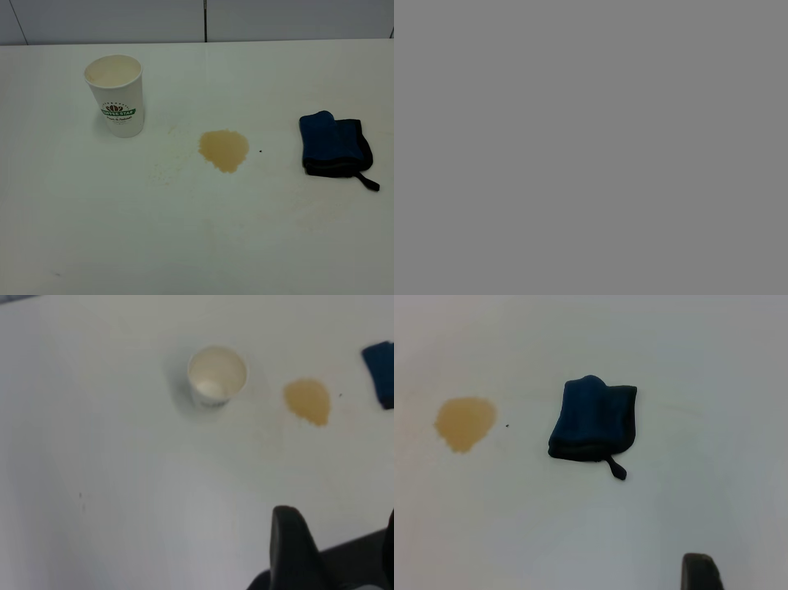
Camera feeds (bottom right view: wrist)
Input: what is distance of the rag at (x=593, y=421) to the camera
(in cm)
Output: 56.6 cm, roughly.
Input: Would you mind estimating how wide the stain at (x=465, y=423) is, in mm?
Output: Close to 80 mm.
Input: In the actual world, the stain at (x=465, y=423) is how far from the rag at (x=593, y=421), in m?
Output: approx 0.178 m
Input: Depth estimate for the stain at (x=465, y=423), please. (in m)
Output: That's 0.604 m.
